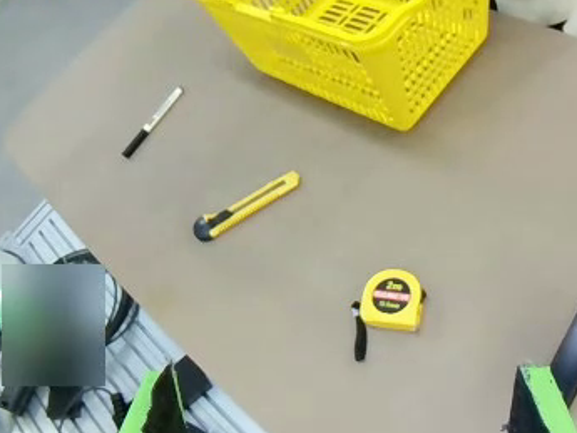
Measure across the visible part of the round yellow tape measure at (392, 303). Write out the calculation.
Physical size ≈ 7.4 cm
Edges: (357, 323), (421, 288)
Apparent size = √((421 - 357)² + (323 - 288)²) = 73 px
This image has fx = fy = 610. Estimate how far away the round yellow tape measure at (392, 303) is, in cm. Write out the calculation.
Distance from the camera = focal length · physical size / apparent size = 610 · 7.4 / 73 = 61.8 cm
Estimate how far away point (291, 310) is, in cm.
63.6
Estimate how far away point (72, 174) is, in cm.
88.7
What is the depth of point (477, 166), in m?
0.663
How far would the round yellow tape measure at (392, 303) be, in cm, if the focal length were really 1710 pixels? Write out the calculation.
Distance from the camera = focal length · physical size / apparent size = 1710 · 7.4 / 73 = 173.3 cm
